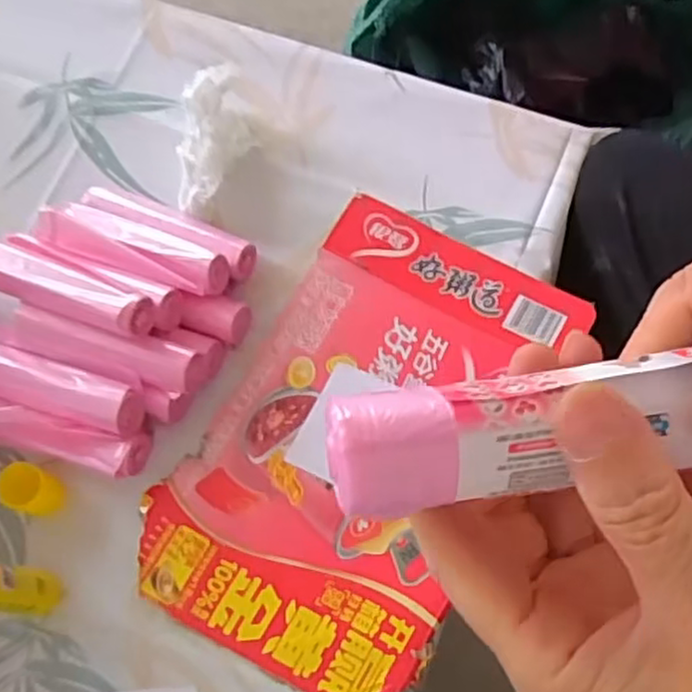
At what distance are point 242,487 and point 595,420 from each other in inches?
14.60

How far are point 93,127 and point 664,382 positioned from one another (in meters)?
0.548

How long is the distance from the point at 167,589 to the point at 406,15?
52.7 cm

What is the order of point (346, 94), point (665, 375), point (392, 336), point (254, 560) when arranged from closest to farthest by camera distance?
point (665, 375) → point (254, 560) → point (392, 336) → point (346, 94)

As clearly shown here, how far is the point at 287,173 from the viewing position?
56.5 centimetres

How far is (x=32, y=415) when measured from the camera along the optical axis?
48.8 centimetres

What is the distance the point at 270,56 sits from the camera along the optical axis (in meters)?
0.611

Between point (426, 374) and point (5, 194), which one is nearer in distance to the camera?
point (426, 374)

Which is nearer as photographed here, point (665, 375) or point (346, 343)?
point (665, 375)

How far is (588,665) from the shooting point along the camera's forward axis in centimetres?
14.1

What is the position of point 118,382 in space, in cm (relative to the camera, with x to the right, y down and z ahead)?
(-13.8, 2.9, 48.5)

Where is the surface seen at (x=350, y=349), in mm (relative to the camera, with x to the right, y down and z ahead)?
(7, 6, 505)

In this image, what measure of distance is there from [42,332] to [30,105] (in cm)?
20.9

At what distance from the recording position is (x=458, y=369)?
0.489 metres

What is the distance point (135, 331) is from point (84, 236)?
0.254 feet

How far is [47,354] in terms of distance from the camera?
499 millimetres

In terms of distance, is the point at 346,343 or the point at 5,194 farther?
the point at 5,194

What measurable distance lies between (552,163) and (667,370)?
429 millimetres

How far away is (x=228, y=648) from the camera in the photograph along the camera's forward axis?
0.436m

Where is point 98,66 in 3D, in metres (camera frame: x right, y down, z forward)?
(-0.175, -0.198, 0.629)

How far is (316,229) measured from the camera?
54.7 cm

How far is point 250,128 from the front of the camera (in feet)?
1.919

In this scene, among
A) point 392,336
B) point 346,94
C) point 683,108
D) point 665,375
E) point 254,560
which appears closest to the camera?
point 665,375
